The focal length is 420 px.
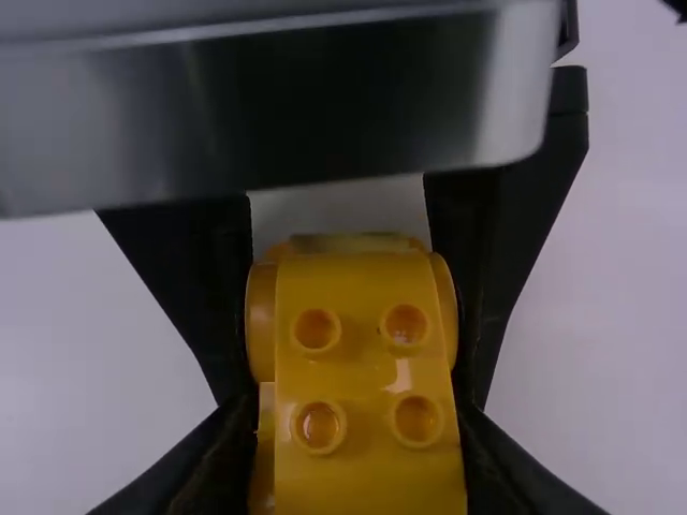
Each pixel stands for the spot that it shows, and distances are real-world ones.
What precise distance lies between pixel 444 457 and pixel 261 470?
3.6 cm

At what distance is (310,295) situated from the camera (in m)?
0.085

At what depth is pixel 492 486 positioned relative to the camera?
0.063 meters

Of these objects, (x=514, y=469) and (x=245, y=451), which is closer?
(x=514, y=469)

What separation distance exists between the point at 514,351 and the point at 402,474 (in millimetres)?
78

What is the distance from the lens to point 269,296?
0.090 meters

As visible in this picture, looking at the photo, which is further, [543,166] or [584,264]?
[584,264]

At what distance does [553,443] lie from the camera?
12.4 cm

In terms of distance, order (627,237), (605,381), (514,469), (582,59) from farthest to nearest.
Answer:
(582,59), (627,237), (605,381), (514,469)

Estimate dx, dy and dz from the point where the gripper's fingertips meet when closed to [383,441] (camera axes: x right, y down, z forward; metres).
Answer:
(0.006, -0.003, -0.019)

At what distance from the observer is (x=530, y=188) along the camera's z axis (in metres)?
0.089

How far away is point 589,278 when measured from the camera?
0.488ft

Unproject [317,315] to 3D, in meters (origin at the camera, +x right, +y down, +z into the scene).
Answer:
(-0.005, 0.010, 0.083)

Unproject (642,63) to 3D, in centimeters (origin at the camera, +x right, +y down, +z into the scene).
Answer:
(14.3, -9.5, 20.0)

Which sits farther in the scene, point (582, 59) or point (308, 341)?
point (582, 59)

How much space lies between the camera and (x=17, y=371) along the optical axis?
135 mm

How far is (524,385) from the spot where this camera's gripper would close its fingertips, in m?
0.067

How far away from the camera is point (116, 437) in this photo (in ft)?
0.413

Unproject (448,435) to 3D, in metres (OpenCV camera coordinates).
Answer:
(0.019, 0.031, 0.076)

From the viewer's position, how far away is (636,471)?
0.120 metres

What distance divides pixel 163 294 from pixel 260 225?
0.229 feet

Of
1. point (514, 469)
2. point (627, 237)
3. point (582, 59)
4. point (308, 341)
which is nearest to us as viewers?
point (514, 469)

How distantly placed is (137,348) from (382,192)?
104mm

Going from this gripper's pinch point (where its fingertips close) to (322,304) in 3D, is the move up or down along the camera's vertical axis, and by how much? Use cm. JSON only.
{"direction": "up", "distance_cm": 2.7}

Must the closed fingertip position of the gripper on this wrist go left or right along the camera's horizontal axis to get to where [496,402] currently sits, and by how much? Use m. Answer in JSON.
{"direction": "right", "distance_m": 0.046}

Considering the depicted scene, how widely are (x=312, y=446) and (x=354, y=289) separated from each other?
0.100 ft

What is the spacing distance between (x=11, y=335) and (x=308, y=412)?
0.124m
